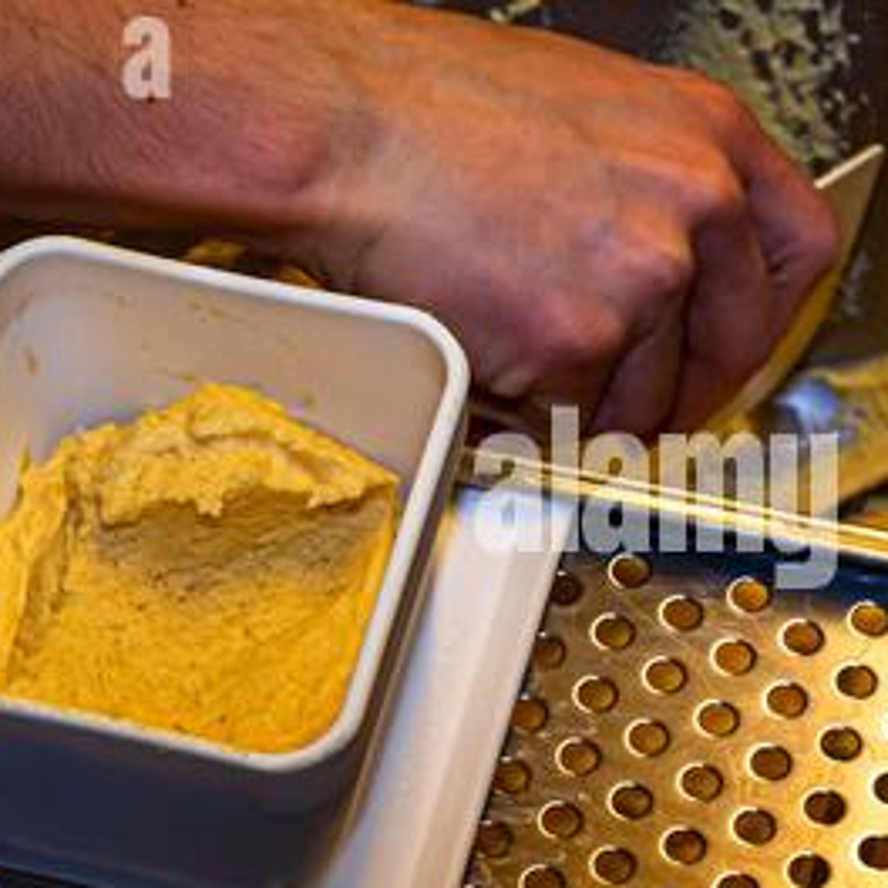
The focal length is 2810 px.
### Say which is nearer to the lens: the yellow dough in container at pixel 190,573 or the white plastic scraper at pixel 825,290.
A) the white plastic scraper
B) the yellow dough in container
B

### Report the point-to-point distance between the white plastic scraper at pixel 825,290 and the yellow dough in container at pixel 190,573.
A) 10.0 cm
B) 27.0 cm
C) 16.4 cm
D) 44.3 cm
B

